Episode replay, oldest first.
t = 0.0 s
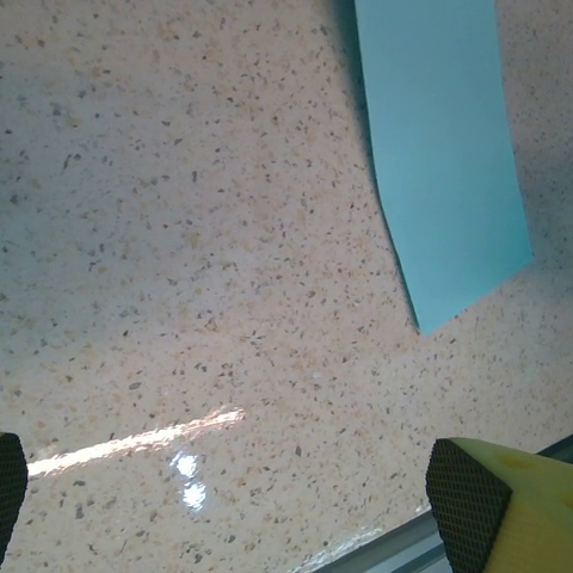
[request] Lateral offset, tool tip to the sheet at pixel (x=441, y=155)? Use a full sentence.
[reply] The left/right gap between the gripper fingers and the sheet at pixel (x=441, y=155) measures 118 millimeters right.
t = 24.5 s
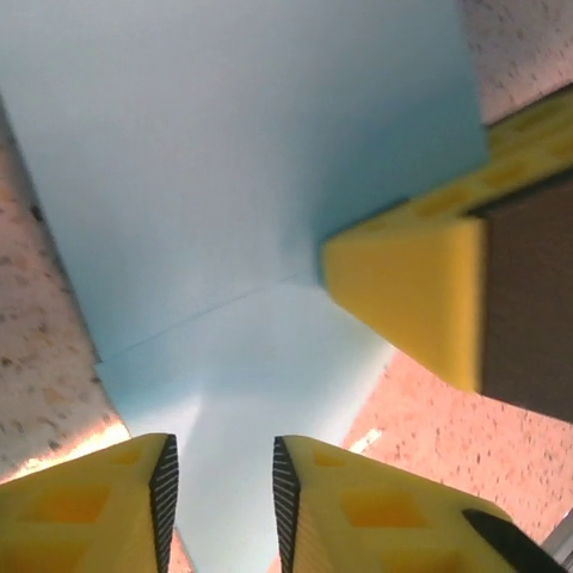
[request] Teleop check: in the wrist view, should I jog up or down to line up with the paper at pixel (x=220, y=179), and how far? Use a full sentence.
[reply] The up/down move of the end effector in its own frame that lines it up with the paper at pixel (x=220, y=179) is 45 millimeters up.
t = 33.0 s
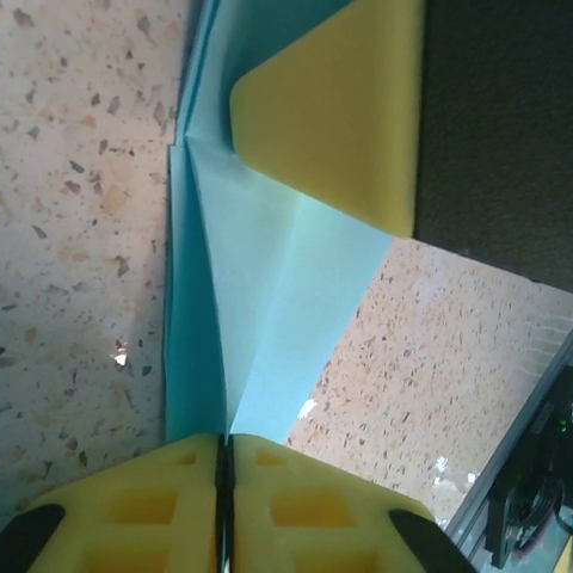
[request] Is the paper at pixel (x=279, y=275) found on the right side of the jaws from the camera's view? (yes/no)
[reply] Yes.
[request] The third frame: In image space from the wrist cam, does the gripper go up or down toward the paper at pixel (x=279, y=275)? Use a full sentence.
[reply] To point right at the paper at pixel (x=279, y=275), the image-frame shift for the gripper is up.
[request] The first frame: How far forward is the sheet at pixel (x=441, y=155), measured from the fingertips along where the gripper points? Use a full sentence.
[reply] The forward offset of the sheet at pixel (x=441, y=155) from the gripper's fingertips along the gripper's pointing direction is 196 millimeters.
